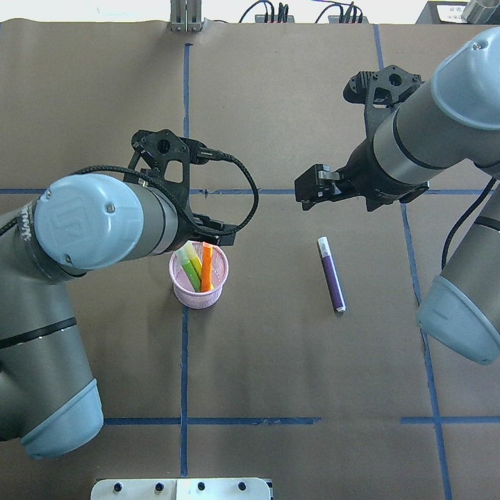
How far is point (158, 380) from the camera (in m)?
0.777
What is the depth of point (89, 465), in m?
0.732
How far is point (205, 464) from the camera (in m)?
0.734
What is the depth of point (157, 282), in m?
0.830
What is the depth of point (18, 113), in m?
0.952
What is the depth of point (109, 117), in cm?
95.2
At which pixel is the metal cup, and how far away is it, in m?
(476, 12), 1.075 m
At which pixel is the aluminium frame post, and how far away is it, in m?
(185, 15), 0.992 m
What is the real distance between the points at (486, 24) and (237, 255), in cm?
76.4
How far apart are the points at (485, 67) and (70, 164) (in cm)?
72.5
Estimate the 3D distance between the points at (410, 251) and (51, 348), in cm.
67.4
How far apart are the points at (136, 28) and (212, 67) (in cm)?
18.8
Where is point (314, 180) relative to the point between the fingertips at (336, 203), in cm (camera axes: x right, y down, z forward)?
-5.4, -1.7, -10.4
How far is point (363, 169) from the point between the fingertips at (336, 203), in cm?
15.6
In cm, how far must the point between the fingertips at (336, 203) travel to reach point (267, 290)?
22.5
